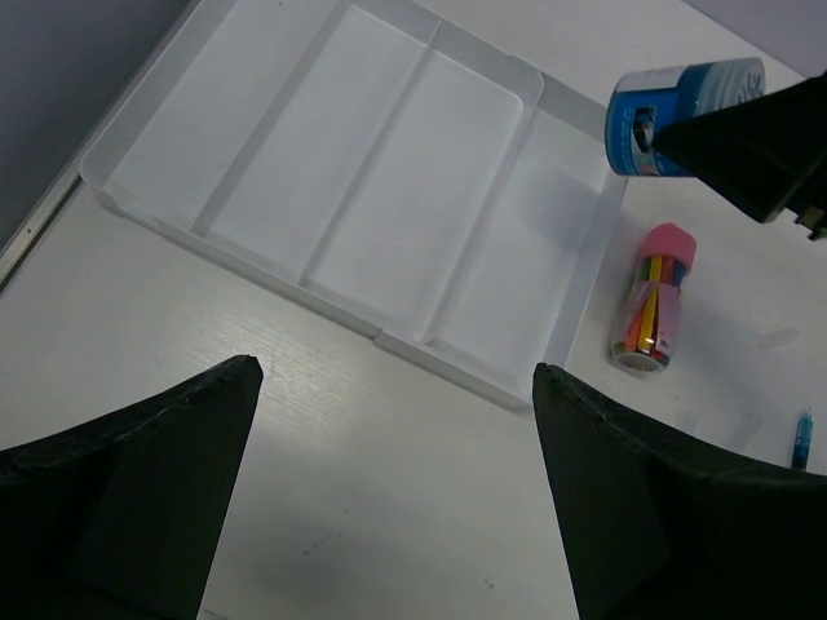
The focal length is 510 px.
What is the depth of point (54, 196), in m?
0.36
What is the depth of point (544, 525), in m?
0.39
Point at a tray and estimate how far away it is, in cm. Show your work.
Location: (380, 167)
Edges: (162, 54), (594, 275)
Size in pixels = √((594 - 162)² + (275 - 54)²) = 485 px
Physical size ≈ 37.1 cm
Depth = focal length × physical size / size in pixels = 510 × 37.1 / 485 = 39.0 cm
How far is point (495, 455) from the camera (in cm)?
38.9
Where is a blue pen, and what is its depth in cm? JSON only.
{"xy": [805, 425], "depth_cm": 45.8}
